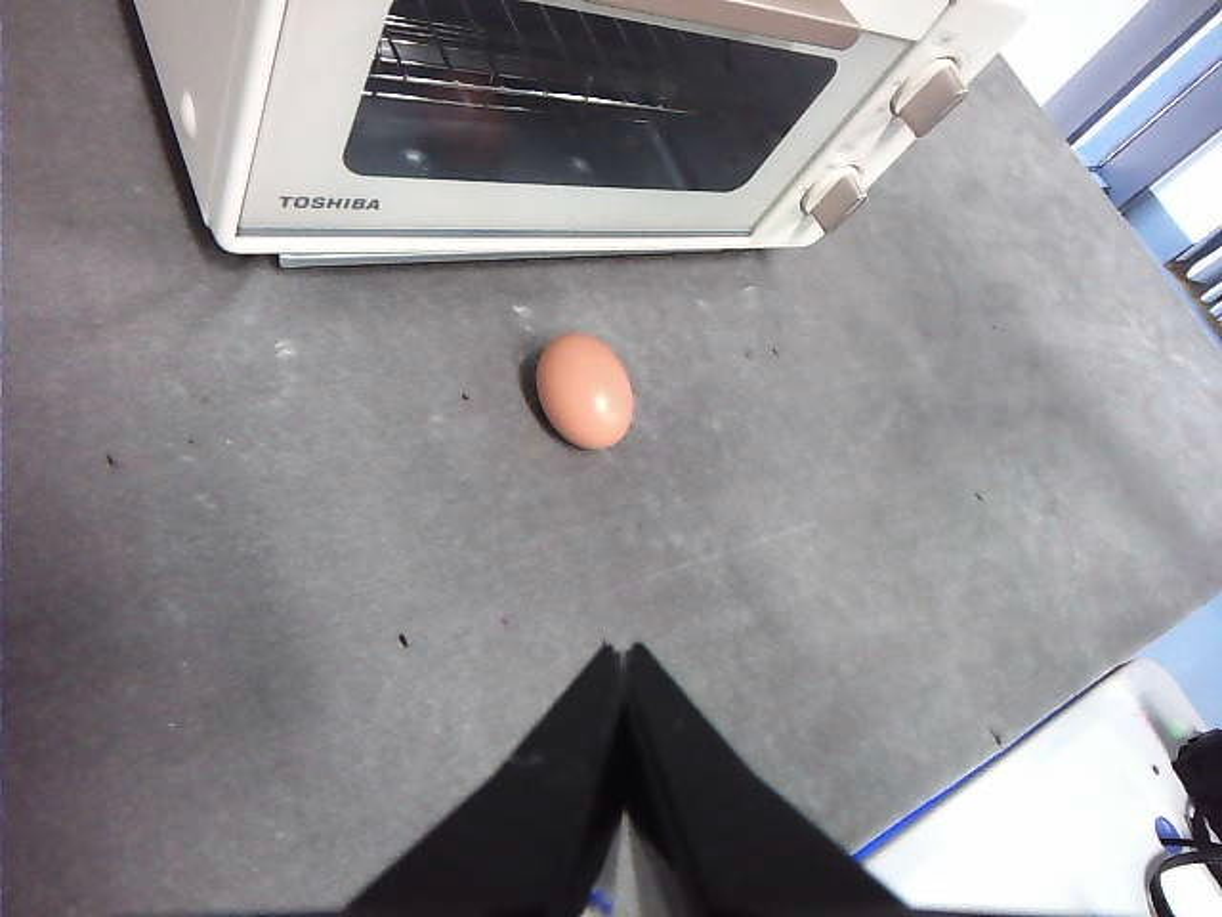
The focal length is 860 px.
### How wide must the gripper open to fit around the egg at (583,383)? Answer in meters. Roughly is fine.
Maybe 0.05 meters.

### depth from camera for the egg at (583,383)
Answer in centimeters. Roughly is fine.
The egg at (583,383) sits about 41 centimeters away.

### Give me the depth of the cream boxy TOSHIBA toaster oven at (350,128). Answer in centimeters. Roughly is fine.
Roughly 32 centimeters from the viewpoint.

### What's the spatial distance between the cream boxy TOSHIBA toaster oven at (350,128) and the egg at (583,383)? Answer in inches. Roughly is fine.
6 inches

